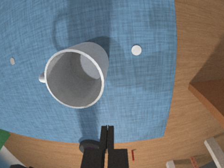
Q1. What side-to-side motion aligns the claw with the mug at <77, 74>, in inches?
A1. 2.9 inches to the left.

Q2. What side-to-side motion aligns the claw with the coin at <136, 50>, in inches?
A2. 2.0 inches to the right.

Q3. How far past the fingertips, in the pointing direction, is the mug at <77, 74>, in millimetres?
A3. 137 millimetres.

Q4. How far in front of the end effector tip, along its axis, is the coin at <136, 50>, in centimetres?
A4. 13.8 centimetres.

